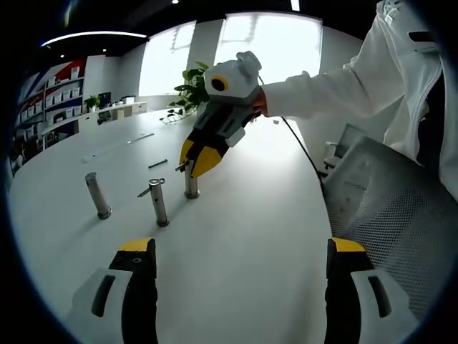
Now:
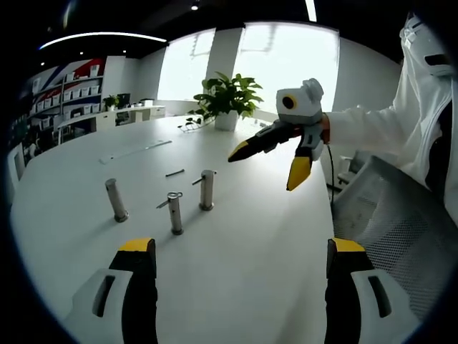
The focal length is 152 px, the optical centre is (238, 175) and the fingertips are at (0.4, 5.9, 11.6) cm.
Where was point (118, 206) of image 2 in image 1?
[100, 201]
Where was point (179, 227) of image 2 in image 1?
[165, 218]
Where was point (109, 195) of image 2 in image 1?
[90, 191]
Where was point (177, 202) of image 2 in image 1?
[160, 190]
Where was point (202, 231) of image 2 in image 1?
[189, 221]
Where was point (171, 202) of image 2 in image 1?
[153, 190]
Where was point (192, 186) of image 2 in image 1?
[175, 173]
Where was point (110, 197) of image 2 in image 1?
[91, 193]
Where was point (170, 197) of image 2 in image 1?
[151, 184]
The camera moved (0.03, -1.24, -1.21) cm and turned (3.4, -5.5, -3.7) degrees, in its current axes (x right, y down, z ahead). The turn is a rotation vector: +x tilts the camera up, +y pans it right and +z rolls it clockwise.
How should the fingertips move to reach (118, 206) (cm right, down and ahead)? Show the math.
Same point in image 1: (100, 201)
Lens distortion: too large to triangulate
Estimated depth ≈ 16.7 cm
Right of the camera ≈ -17.6 cm
Down from the camera ≈ 4.5 cm
From the fingertips = (right, down, depth) − fingertips = (-17.6, 4.5, 16.7) − (0.4, 5.9, 11.6) = (-18.0, -1.4, 5.1) cm
Would the fingertips close on that exact spot? no
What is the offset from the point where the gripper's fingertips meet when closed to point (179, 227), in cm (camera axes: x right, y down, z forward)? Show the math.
Same point in image 1: (165, 218)
Lens distortion: too large to triangulate
Estimated depth ≈ 18.7 cm
Right of the camera ≈ -8.0 cm
Down from the camera ≈ 7.1 cm
From the fingertips = (right, down, depth) − fingertips = (-8.0, 7.1, 18.7) − (0.4, 5.9, 11.6) = (-8.4, 1.2, 7.1) cm
Would the fingertips close on that exact spot? no
